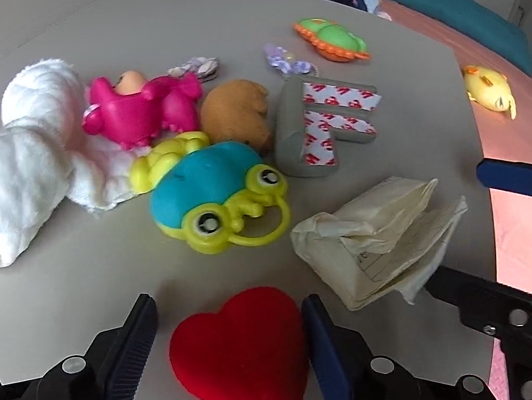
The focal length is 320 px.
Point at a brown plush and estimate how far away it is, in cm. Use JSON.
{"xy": [233, 111], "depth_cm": 15.2}
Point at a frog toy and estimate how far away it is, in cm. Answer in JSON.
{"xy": [207, 189], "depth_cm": 12.2}
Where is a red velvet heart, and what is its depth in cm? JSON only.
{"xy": [242, 358], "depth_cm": 9.4}
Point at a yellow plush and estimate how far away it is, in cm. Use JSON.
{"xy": [488, 87], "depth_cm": 68.9}
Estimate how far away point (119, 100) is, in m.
0.139
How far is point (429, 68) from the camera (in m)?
0.258
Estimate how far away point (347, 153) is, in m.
0.175
